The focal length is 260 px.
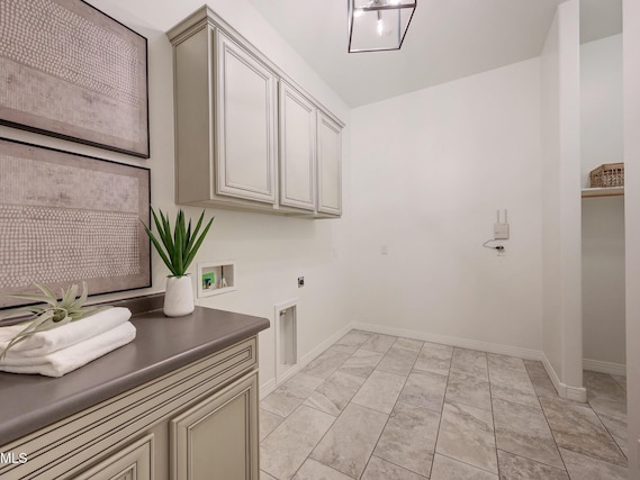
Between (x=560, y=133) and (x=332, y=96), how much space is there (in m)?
2.14

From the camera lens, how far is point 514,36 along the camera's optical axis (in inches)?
92.7

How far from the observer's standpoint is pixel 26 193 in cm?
86

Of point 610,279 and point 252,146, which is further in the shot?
point 610,279

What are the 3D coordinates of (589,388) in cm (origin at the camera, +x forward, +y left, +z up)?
(218, -211, -117)

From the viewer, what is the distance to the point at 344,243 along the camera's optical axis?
335cm

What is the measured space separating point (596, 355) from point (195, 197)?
354 centimetres

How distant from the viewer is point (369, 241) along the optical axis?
11.2ft

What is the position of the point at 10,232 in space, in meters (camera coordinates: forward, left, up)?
(0.82, 1.04, 0.03)

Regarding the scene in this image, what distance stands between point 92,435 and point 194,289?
926 millimetres

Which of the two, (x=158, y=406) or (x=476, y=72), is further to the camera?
(x=476, y=72)

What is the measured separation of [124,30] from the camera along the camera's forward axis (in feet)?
3.77

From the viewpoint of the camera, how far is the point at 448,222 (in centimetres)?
299

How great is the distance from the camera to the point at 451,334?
2988mm

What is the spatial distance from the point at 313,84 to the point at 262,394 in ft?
9.49

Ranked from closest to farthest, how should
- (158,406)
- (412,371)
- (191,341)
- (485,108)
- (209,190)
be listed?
(158,406) → (191,341) → (209,190) → (412,371) → (485,108)

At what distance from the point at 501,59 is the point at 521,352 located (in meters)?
2.88

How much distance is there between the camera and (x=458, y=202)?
2.94 metres

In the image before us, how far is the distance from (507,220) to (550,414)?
5.48 feet

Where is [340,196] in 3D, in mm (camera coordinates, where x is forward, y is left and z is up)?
(2658, -193, 445)

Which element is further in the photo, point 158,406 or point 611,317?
point 611,317

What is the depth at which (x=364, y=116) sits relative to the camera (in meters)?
3.43

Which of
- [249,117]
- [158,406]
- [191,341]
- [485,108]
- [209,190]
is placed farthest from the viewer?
[485,108]
